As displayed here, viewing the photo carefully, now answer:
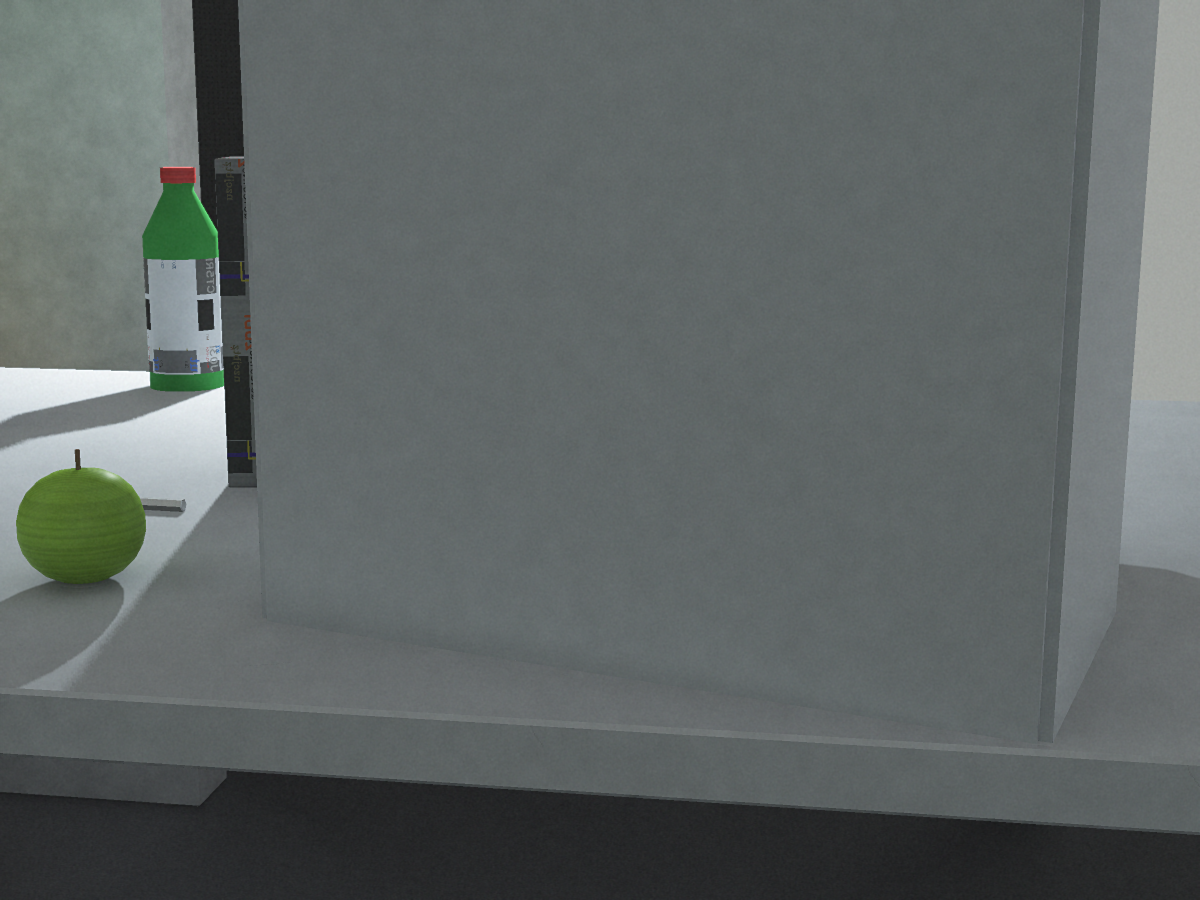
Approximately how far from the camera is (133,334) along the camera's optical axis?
2.465 meters

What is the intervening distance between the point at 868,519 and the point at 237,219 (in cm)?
52.4

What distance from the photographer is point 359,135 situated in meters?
0.675

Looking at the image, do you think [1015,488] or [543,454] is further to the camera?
[543,454]

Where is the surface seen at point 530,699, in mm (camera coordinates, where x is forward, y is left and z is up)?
(643, 28, -101)

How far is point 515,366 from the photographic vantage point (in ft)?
2.178

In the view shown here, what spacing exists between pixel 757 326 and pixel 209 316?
0.870 meters

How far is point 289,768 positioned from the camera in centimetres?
64.0

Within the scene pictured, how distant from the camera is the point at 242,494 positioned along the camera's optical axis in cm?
99.9

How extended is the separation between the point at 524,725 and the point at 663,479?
0.370 feet

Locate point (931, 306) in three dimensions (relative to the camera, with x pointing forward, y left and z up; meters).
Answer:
(0.586, -0.122, 0.053)

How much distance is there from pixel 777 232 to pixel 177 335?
0.882 m

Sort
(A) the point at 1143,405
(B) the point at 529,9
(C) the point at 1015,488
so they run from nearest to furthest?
(C) the point at 1015,488 → (B) the point at 529,9 → (A) the point at 1143,405

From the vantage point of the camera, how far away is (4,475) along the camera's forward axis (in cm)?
105.0

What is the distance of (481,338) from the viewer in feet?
2.192

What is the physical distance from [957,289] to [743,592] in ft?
0.487

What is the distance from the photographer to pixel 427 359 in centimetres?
68.1

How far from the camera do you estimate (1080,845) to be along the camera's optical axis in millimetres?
2488

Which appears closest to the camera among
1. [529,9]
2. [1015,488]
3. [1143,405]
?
[1015,488]

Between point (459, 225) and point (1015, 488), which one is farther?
point (459, 225)

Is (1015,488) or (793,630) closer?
(1015,488)

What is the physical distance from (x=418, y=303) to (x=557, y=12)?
136mm

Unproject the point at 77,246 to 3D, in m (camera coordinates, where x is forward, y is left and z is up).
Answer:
(2.451, 0.805, 0.314)
